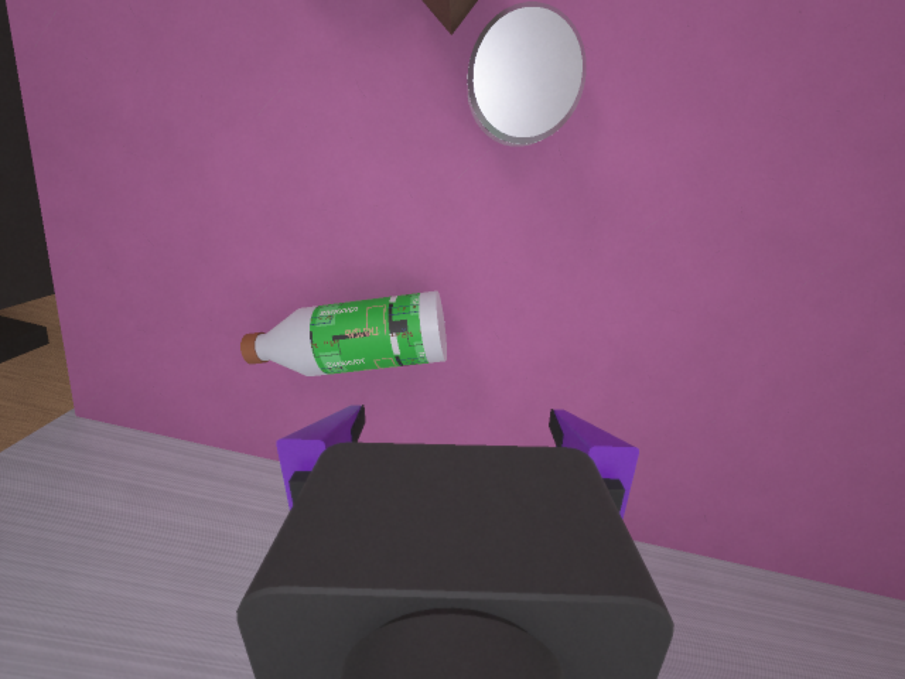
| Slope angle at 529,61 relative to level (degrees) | 0 |
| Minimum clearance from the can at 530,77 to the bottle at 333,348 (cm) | 13.1 |
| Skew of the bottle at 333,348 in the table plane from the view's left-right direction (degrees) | 8 |
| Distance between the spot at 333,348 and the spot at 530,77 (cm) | 25.7 |
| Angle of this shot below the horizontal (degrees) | 66 |
